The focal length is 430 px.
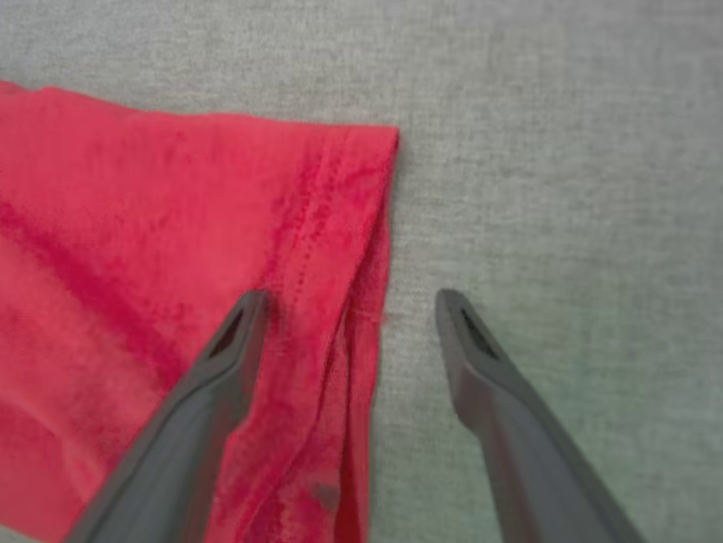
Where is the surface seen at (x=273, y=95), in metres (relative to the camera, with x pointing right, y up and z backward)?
(-0.026, 0.051, -0.123)

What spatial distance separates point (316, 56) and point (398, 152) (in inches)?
1.52

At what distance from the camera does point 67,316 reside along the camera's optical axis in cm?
12.2

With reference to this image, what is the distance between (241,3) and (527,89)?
0.090 meters

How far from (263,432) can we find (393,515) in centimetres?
3.9

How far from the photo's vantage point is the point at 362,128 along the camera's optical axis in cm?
11.2

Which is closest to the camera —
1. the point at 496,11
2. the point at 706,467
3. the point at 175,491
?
the point at 175,491

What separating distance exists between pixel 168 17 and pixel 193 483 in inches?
5.49

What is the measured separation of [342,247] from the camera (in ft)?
0.354

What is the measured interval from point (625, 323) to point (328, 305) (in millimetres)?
71

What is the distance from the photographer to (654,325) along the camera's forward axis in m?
0.100

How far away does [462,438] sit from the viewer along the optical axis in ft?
0.343

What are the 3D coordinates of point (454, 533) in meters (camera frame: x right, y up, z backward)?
(0.023, -0.064, -0.103)

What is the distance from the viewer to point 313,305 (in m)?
0.108

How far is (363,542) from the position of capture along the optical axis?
10.7 cm

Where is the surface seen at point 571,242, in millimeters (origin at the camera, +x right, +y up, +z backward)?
(51, 7, -105)

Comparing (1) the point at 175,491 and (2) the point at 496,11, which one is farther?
(2) the point at 496,11

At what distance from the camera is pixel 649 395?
9.8 cm

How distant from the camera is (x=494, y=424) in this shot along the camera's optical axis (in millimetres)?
75

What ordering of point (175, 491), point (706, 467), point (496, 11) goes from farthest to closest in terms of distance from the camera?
1. point (496, 11)
2. point (706, 467)
3. point (175, 491)

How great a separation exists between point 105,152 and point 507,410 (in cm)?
12.7

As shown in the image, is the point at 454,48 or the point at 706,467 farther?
the point at 454,48
